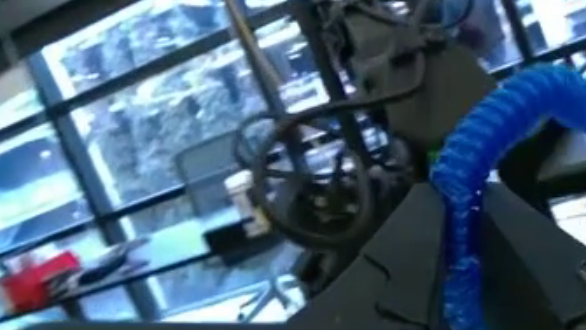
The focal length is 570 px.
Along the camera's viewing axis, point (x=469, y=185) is 10 centimetres out.
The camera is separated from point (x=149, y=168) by 389 centimetres.
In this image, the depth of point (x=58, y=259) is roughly 271 centimetres.
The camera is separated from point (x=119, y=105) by 385 centimetres.
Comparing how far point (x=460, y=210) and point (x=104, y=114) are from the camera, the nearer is point (x=460, y=210).
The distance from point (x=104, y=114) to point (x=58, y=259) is 141 centimetres.
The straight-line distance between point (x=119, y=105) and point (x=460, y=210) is 394 centimetres.
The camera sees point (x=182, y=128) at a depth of 376 centimetres.
